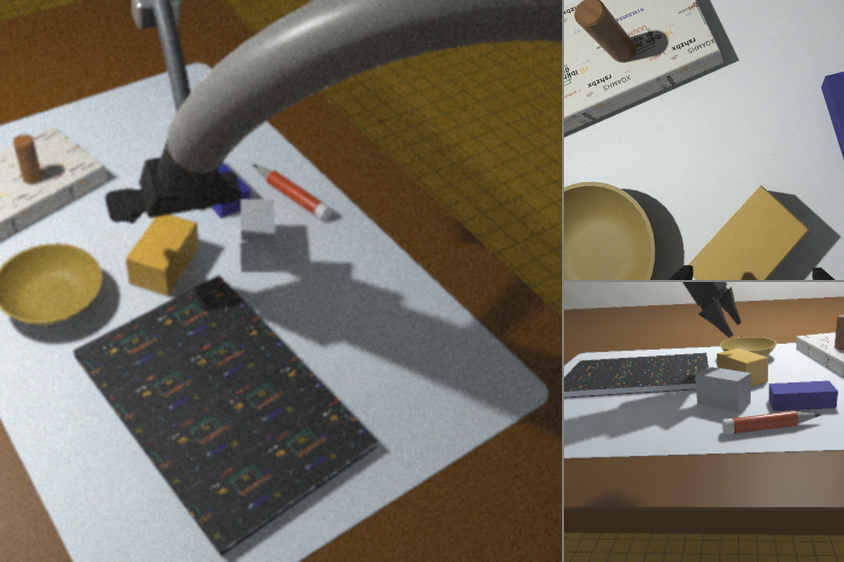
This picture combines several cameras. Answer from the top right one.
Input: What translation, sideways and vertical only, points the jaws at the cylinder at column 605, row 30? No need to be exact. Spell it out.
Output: one hundred millimetres left / one hundred eighteen millimetres up
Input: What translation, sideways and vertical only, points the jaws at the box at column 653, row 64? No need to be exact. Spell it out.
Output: seventy-nine millimetres left / ninety-two millimetres up
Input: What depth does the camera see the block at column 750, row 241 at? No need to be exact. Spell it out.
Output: two hundred ten millimetres
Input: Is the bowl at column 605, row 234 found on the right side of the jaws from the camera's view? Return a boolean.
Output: false
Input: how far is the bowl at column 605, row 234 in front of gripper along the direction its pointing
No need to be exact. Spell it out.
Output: seventy-four millimetres
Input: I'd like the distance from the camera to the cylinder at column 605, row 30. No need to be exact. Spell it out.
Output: two hundred twenty millimetres
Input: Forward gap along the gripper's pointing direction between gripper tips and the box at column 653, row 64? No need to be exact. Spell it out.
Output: one hundred twenty-four millimetres
